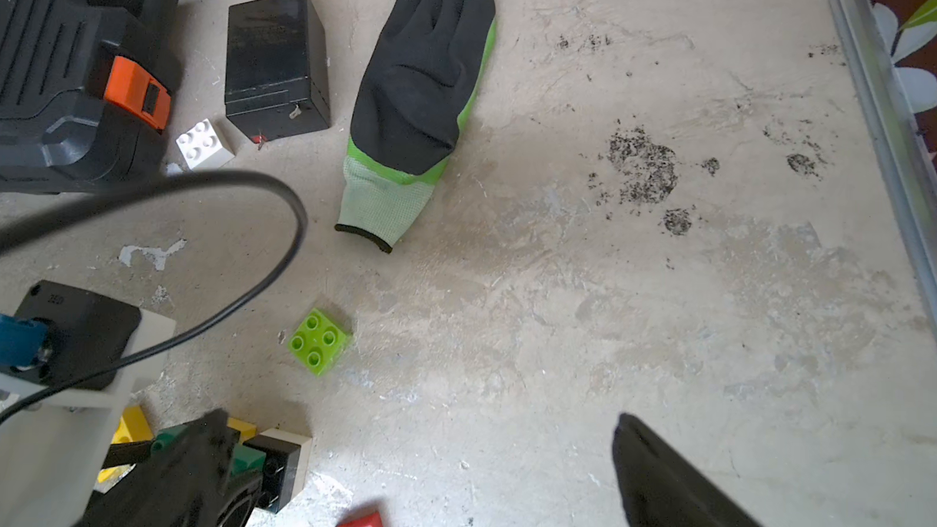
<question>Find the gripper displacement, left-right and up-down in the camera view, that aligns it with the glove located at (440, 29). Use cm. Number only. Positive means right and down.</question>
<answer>2, -7</answer>
